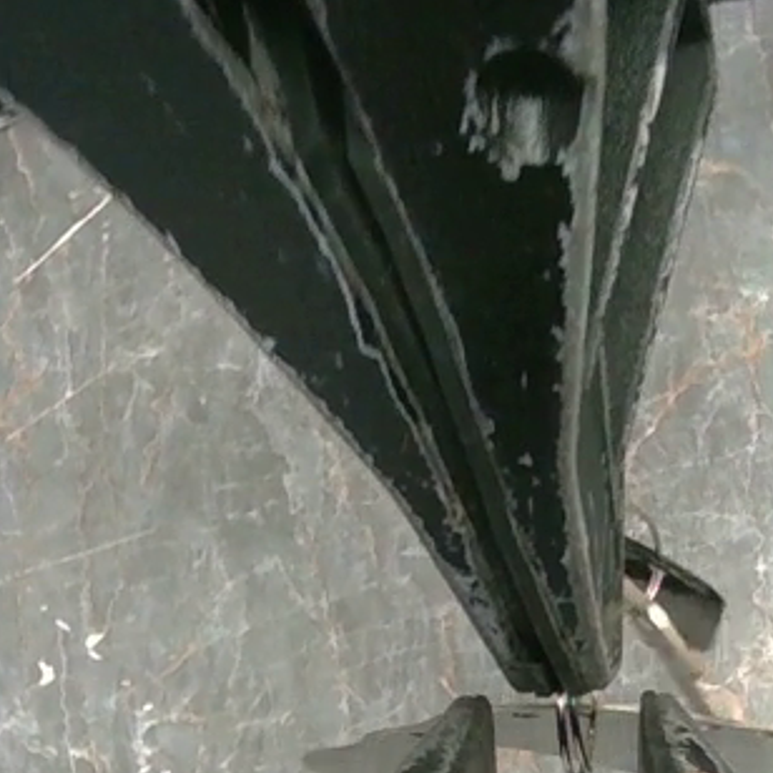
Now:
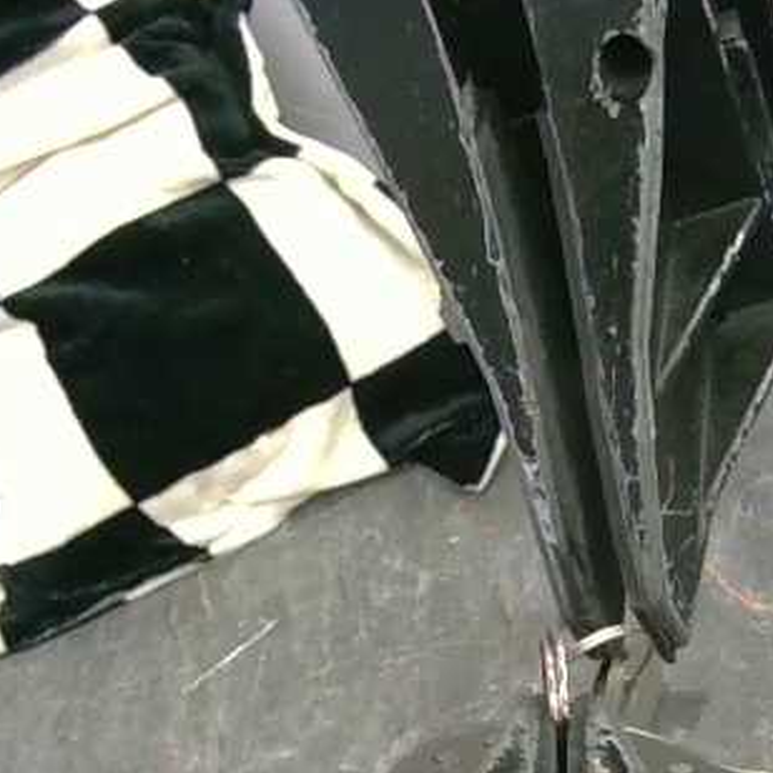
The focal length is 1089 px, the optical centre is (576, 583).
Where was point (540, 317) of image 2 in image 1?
moved
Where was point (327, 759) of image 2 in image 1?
[201, 357]
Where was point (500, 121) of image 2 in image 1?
moved
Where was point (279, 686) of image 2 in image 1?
[131, 272]
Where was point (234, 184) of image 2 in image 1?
out of view
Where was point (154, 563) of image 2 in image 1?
out of view
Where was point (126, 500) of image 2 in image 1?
out of view
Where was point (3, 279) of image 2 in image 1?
out of view
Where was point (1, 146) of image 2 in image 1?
out of view
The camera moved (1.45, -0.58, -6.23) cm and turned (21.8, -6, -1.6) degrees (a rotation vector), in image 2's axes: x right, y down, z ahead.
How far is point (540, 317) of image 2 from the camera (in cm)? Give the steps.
In image 1: it moved, so can't triangulate
Estimated depth ≈ 16.1 cm
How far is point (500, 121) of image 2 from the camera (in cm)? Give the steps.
In image 1: it moved, so can't triangulate
Estimated depth ≈ 16.2 cm
